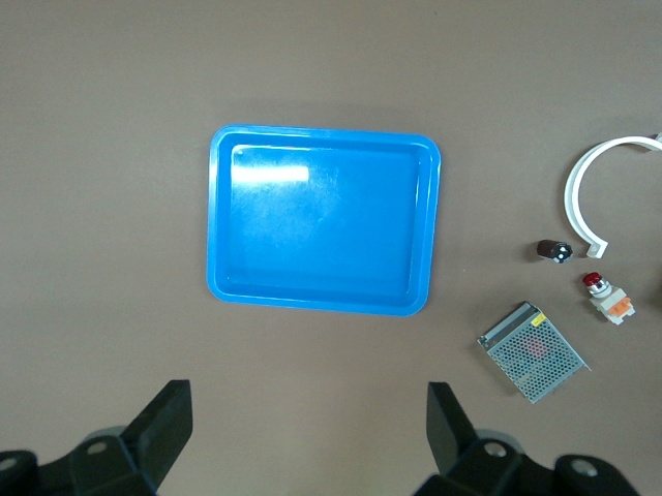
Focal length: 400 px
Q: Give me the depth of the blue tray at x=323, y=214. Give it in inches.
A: I'd say 24.2 in.
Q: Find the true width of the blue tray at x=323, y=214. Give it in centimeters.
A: Something like 33.3 cm.
